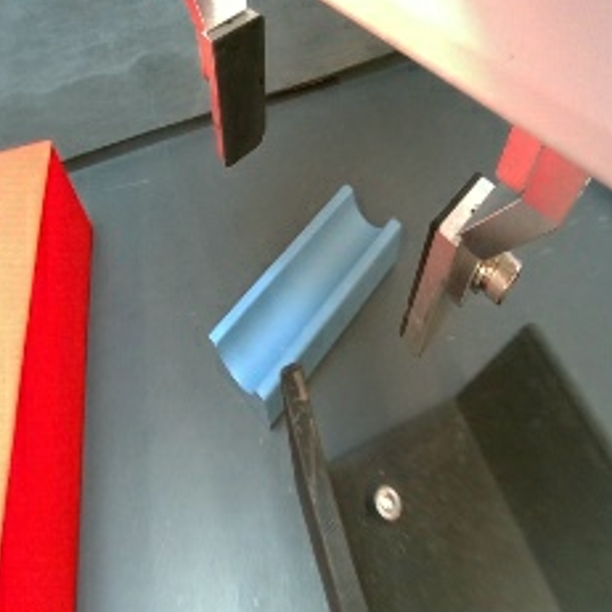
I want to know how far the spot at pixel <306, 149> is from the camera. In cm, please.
Around 28.1cm.
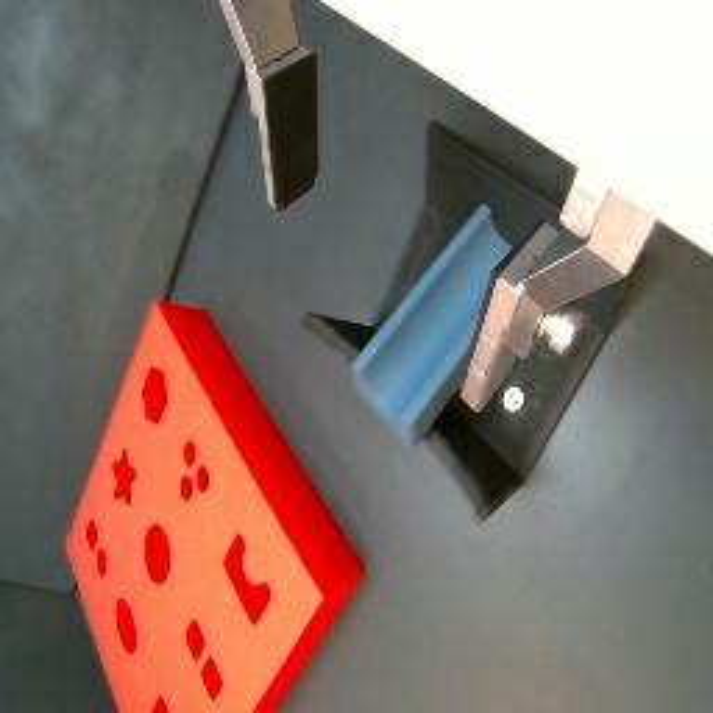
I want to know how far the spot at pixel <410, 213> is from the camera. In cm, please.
Around 28.9cm.
